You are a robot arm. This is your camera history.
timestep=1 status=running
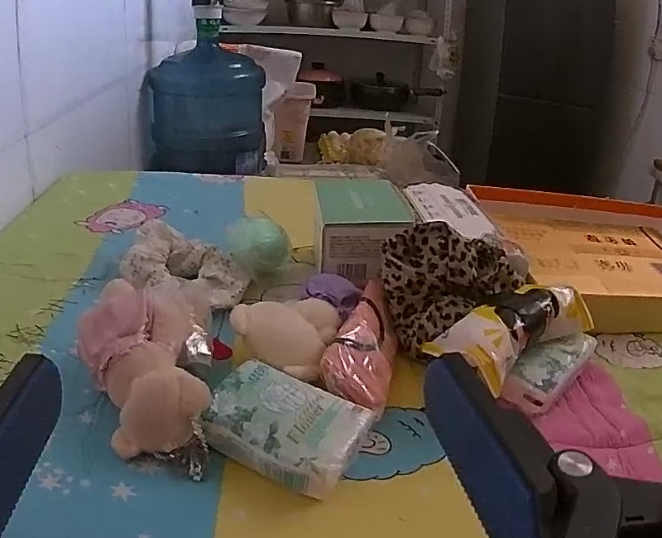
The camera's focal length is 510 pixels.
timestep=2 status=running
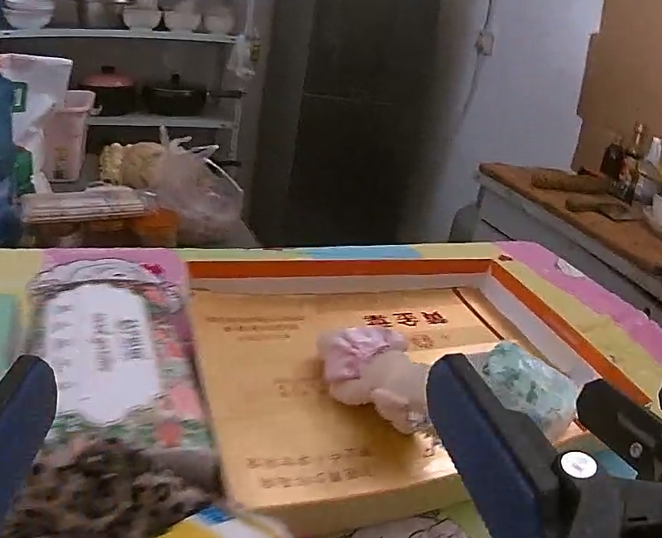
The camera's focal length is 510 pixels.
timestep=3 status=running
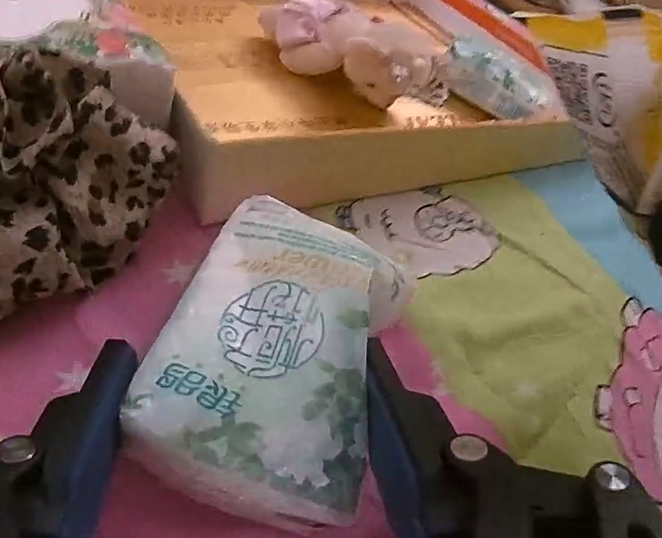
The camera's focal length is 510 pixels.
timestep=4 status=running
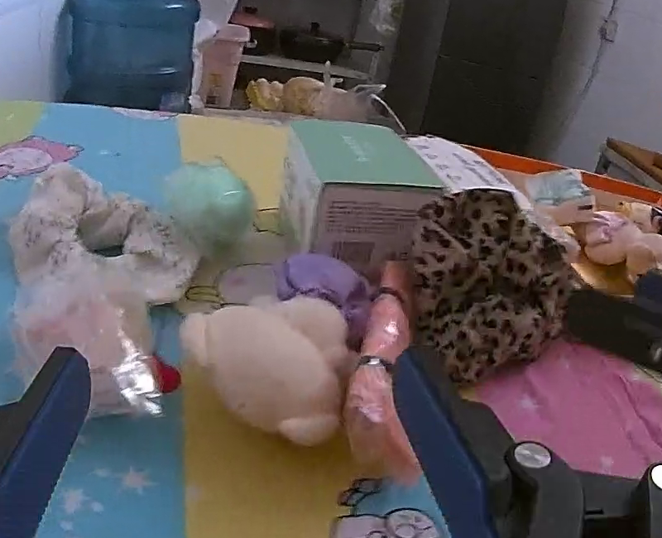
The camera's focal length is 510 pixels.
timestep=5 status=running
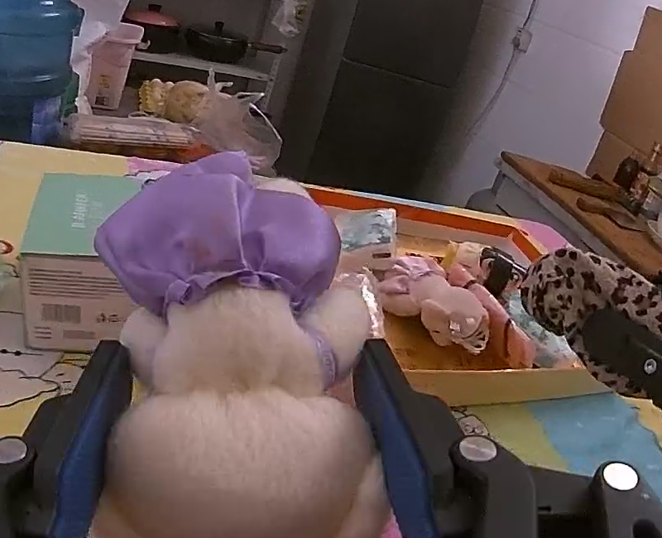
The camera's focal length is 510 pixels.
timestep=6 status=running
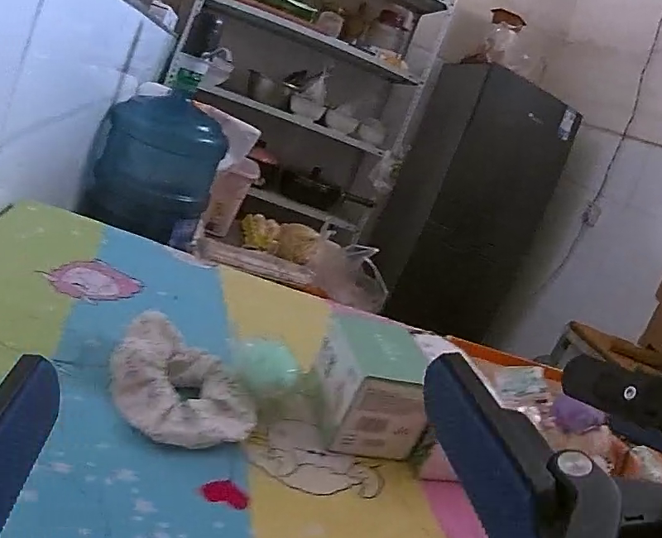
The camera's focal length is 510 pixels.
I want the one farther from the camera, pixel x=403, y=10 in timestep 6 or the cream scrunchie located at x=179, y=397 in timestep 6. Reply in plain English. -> It would be pixel x=403, y=10 in timestep 6.
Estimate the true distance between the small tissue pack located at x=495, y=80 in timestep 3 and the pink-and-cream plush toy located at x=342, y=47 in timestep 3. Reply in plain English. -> approx 10.2 cm
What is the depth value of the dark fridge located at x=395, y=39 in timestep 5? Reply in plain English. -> Maybe 187.0 cm.
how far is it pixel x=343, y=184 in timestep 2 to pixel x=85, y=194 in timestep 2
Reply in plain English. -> roughly 129.7 cm
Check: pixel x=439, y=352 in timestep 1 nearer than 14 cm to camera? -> No.
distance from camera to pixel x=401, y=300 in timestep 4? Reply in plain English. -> I'd estimate 21.2 cm.
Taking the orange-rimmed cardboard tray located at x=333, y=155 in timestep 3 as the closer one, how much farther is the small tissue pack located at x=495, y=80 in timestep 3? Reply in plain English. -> It's 10.3 cm farther away.
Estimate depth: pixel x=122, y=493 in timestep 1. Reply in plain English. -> 20.9 cm or so.
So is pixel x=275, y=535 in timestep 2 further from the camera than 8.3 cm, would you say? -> Yes.
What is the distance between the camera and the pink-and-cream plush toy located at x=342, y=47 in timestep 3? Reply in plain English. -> Depth: 22.9 cm.
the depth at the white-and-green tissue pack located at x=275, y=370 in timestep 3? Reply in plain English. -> Its depth is about 10.6 cm.
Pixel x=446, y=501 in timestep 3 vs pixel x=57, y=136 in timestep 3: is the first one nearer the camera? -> Yes.
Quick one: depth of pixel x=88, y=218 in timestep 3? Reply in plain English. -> About 11.5 cm.
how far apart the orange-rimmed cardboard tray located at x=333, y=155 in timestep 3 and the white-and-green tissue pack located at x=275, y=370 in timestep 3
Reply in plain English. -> About 8.9 cm.
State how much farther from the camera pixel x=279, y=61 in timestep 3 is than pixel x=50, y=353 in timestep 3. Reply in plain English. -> By about 13.7 cm.
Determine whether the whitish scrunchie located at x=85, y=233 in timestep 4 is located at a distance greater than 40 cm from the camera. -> No.
